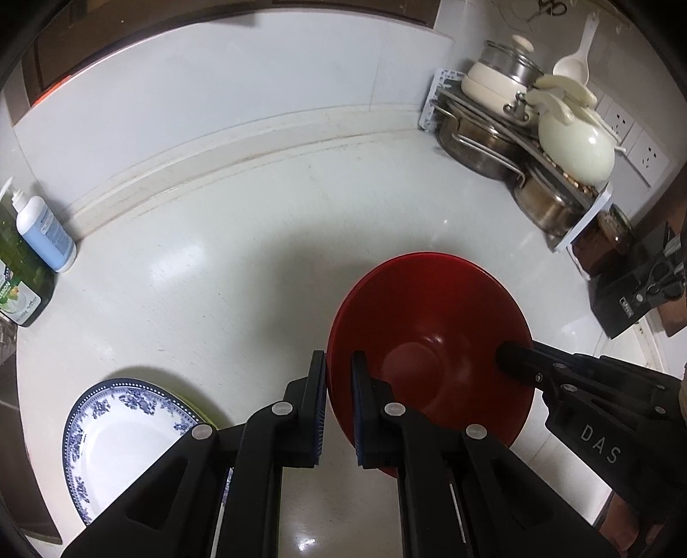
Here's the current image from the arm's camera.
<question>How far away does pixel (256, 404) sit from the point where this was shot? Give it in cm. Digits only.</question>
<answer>20.2</answer>
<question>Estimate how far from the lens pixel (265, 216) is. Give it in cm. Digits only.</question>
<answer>30.4</answer>
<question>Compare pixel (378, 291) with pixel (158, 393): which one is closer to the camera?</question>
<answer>pixel (378, 291)</answer>
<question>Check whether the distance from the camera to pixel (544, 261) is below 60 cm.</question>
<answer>yes</answer>
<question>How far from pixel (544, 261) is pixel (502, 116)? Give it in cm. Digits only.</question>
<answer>26.0</answer>
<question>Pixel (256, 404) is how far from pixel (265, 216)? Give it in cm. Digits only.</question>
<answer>21.5</answer>
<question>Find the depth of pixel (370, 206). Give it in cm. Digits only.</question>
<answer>33.2</answer>
